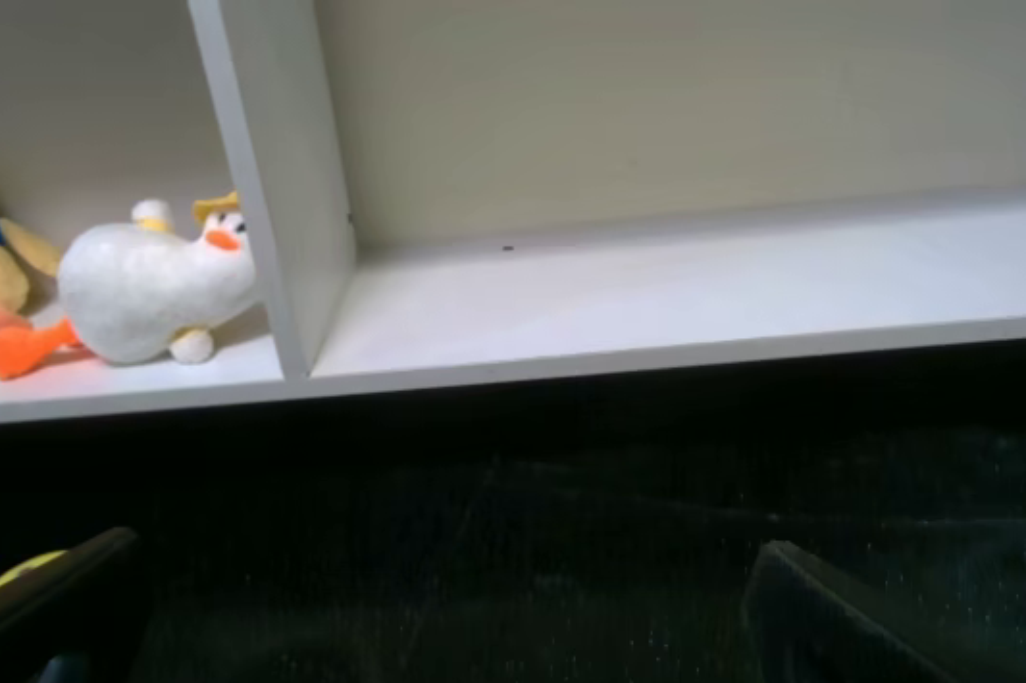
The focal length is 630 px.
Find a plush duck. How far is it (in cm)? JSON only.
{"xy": [154, 287], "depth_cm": 31.9}
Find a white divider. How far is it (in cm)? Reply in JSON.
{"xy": [256, 35], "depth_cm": 27.9}
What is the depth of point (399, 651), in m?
0.274
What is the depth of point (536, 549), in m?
0.317
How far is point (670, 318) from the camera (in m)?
0.326
